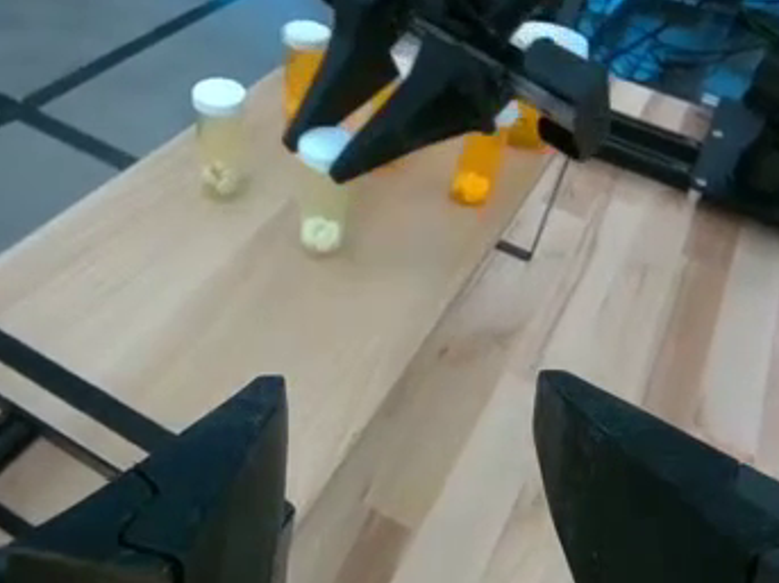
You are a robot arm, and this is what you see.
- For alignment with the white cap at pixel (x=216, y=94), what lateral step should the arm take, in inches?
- 3.0 inches to the left, more or less.
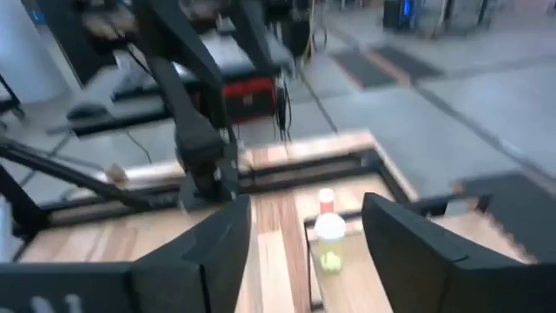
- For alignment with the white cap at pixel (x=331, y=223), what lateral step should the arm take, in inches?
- 1.4 inches to the right, more or less.
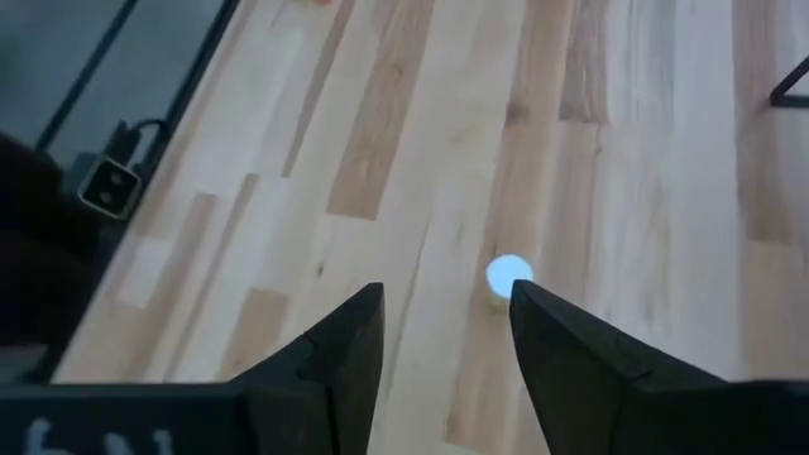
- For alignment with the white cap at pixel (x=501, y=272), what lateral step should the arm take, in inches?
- 1.7 inches to the right, more or less.
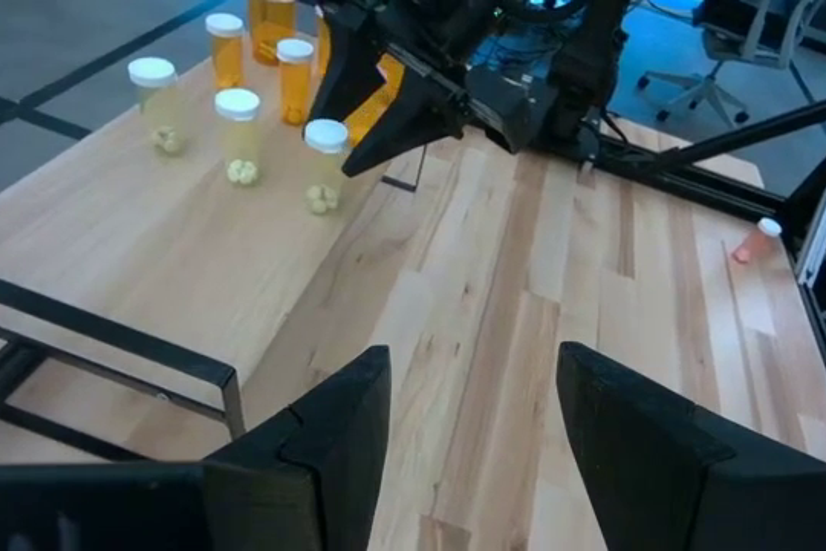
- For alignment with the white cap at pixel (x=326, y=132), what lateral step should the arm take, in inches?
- 2.9 inches to the left, more or less.
